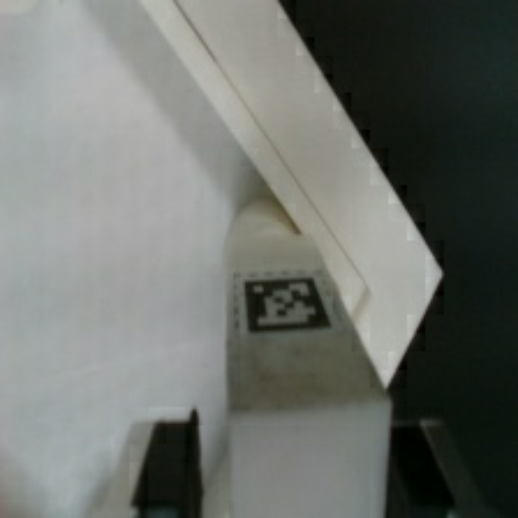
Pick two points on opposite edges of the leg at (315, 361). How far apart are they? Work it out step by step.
Real size: about 2.9 cm
Edge pixels: (227, 361), (368, 361)
Apparent size = 368 - 227 = 141 px
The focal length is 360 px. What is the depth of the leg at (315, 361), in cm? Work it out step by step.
Distance = focal length * real size / apparent size = 360 * 2.9 / 141 = 7.4 cm
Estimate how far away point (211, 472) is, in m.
0.17
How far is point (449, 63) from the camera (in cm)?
15.5
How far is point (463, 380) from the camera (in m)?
0.18
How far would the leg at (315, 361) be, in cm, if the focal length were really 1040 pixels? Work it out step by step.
Distance = focal length * real size / apparent size = 1040 * 2.9 / 141 = 21.4 cm
